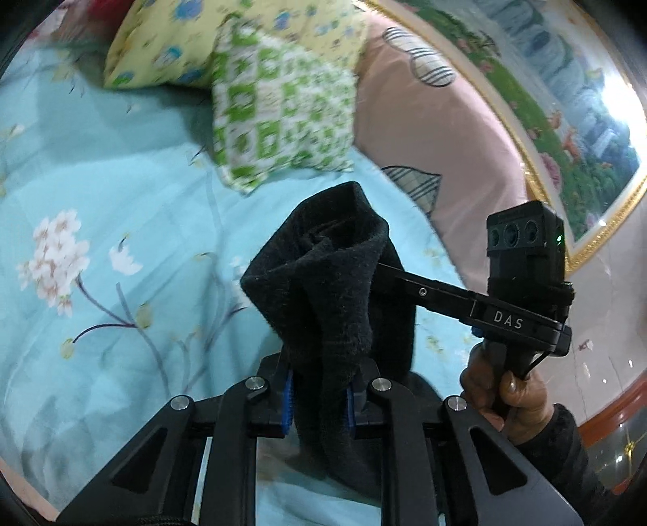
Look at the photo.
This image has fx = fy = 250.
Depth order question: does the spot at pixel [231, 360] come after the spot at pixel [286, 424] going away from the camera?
Yes

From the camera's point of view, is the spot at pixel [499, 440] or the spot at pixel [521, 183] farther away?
The spot at pixel [521, 183]

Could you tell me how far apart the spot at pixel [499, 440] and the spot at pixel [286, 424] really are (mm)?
66 mm

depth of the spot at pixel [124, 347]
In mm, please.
110 mm

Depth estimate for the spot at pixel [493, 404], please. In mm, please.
125 mm

